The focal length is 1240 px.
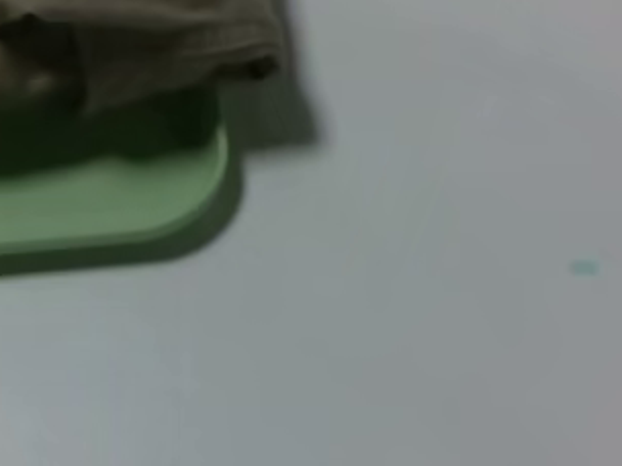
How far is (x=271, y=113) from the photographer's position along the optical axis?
0.439m

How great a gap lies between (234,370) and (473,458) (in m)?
0.076

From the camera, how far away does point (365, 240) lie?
41.4cm

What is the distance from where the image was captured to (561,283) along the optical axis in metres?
0.411

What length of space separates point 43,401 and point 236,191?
0.321 ft

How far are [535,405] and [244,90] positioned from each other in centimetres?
14.9

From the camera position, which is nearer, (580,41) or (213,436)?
(213,436)

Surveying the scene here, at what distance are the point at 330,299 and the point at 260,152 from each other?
0.203 feet

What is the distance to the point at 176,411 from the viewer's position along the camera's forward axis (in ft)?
1.234

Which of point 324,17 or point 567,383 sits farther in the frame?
point 324,17

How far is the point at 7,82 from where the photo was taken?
381mm

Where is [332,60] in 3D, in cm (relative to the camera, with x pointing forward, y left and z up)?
(45.4, -0.8, 6.3)

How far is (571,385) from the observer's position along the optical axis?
0.391 m

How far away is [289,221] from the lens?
1.362 feet

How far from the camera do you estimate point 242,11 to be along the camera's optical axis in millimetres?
395

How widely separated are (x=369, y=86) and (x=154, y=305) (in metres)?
0.116

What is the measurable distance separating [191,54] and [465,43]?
0.118 metres

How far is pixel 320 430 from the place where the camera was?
0.377 meters

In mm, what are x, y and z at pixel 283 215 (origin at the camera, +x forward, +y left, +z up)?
(416, 9, 6)

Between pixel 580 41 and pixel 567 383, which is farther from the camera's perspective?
pixel 580 41

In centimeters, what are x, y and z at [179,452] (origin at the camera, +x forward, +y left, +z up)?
(36.9, 3.9, -6.6)
